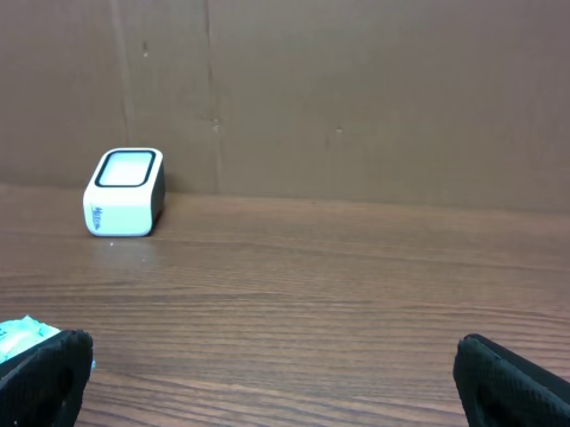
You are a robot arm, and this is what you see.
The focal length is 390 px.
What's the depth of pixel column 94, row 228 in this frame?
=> 0.496 m.
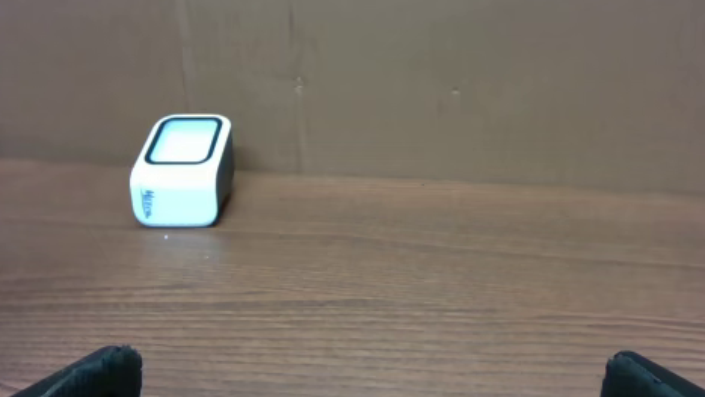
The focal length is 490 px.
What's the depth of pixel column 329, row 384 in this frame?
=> 0.326 m.
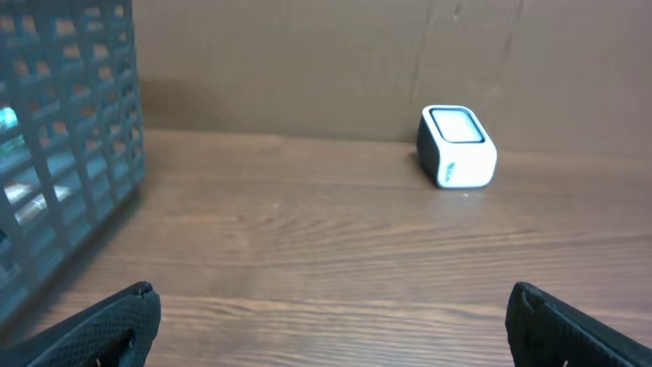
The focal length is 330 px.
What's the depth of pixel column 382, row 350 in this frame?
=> 0.265 m.
